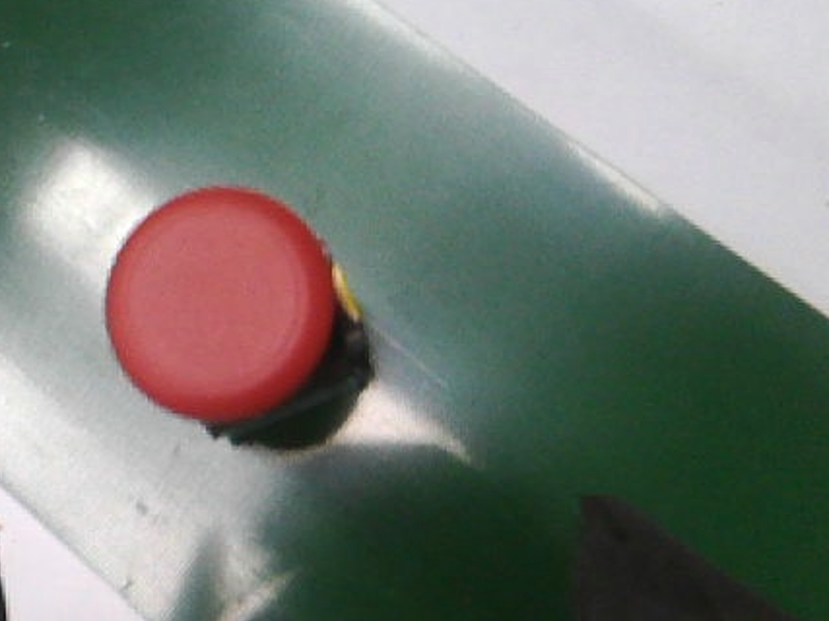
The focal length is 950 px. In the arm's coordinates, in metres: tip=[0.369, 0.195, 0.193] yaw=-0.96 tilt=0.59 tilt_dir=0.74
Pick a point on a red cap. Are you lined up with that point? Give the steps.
Red cap: at (222, 303)
Going straight down, the gripper lands at: (340, 563)
Error right in the image: about -0.012 m
Error up in the image: about 0.039 m
Image right, in the arm's axes = (cos(yaw), sin(yaw)) = (cos(-0.96), sin(-0.96)) = (0.574, -0.819)
Image up, in the arm's axes = (-sin(yaw), cos(yaw)) = (0.819, 0.574)
Move = error right * image right + error up * image up = -0.012 * (0.574, -0.819) + 0.039 * (0.819, 0.574) = (0.025, 0.032) m
New position = tip + move = (0.369, 0.195) + (0.025, 0.032) = (0.394, 0.227) m
Length of the move = sqrt(0.025^2 + 0.032^2) = 0.041 m
Lined up (within 0.02 m)? 0.041 >= 0.02, so no
